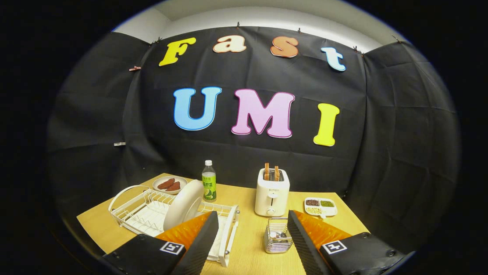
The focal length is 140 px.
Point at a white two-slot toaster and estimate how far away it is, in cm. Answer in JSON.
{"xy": [272, 190], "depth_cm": 48.5}
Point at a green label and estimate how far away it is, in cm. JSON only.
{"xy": [210, 181], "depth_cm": 57.3}
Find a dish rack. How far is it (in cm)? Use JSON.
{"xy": [147, 212], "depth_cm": 40.4}
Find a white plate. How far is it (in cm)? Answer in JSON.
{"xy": [161, 179], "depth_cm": 69.8}
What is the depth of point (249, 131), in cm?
81.4
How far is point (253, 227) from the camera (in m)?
0.450
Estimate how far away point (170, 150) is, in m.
0.835
